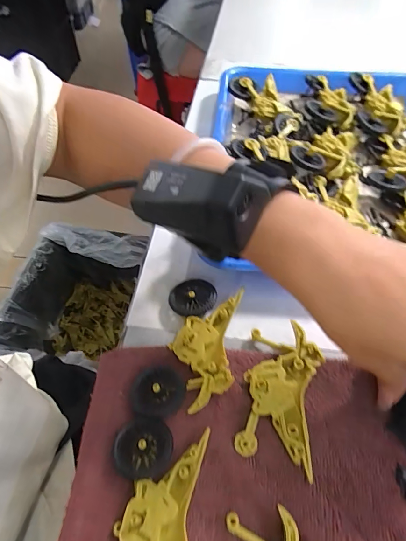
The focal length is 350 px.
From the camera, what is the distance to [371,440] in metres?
0.22

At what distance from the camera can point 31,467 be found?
0.882 ft

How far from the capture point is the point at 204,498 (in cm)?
19.5

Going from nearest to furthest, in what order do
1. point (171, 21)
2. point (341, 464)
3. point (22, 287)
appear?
point (341, 464)
point (22, 287)
point (171, 21)

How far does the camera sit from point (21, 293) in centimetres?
85.4

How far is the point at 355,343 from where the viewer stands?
0.627ft

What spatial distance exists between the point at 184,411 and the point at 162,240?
0.15 meters

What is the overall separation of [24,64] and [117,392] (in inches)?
8.73

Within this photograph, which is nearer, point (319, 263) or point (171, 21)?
point (319, 263)

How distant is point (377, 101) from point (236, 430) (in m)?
0.40

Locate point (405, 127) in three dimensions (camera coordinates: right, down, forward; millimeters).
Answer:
(229, -157, 428)

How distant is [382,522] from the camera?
18.8 centimetres

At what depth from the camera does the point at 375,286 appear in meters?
0.18

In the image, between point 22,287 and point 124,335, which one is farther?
point 22,287

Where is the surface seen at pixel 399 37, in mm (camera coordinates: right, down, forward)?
(440, -512, 880)

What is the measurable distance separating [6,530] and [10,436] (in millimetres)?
78

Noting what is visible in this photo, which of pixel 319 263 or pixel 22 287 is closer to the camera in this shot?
pixel 319 263

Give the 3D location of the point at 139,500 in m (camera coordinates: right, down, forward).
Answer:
(-0.037, 0.135, 0.189)

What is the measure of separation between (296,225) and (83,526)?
0.21m

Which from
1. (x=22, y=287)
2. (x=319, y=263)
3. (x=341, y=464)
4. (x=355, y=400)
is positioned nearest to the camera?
(x=319, y=263)

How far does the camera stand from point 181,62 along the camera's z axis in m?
1.14

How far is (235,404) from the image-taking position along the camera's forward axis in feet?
0.76

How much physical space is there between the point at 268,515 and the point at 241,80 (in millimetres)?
450
